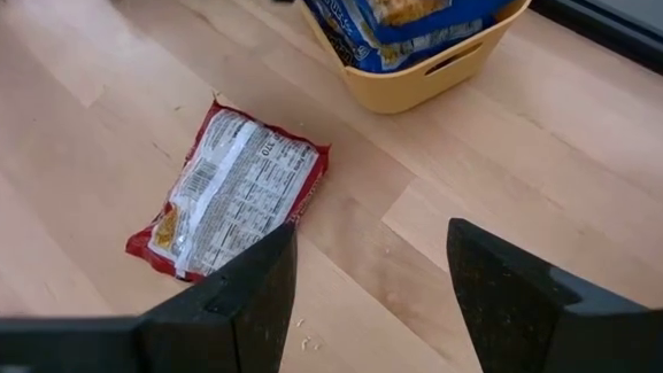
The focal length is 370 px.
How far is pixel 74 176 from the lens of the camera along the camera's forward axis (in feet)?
1.117

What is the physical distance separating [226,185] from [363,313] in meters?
0.139

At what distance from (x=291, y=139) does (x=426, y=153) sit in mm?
112

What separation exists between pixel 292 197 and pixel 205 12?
24.2cm

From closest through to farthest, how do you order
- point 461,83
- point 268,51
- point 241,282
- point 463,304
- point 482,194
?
point 241,282 → point 463,304 → point 482,194 → point 461,83 → point 268,51

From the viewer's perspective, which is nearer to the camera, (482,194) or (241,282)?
(241,282)

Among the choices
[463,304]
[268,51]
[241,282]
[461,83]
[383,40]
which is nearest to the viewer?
[241,282]

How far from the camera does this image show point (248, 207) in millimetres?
277

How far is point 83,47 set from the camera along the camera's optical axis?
0.390 m

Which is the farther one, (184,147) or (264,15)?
(264,15)

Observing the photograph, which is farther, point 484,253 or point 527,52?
point 527,52

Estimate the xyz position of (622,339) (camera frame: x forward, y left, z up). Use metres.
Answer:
(0.049, -0.039, -0.021)

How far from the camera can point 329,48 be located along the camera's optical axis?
286 mm

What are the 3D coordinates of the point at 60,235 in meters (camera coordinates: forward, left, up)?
(0.323, 0.235, -0.043)

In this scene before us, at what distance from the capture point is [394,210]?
295mm

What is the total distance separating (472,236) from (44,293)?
35.6 centimetres

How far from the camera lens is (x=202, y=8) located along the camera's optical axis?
38.7cm

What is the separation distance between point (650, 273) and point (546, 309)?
10.81 inches

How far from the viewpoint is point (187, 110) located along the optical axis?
349 mm

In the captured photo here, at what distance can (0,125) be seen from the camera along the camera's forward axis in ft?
1.210

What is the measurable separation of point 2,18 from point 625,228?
64.6cm

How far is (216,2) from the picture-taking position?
1.270ft

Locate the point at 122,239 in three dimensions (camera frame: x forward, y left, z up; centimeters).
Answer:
(31.5, 17.7, -4.5)
